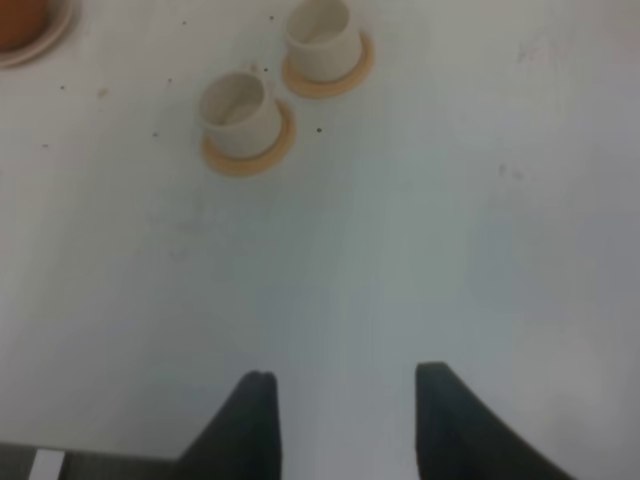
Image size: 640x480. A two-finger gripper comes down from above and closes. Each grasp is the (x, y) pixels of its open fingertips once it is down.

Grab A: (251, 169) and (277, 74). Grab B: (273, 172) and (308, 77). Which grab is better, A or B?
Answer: A

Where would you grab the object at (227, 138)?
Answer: [[193, 141], [293, 108]]

